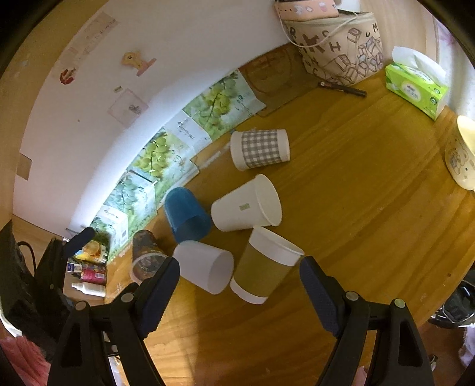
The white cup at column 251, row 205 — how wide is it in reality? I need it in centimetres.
Maybe 5.9 cm.
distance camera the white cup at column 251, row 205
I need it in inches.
Estimated at 9.0 in.
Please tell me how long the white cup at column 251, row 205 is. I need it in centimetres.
My estimate is 10.2 cm.
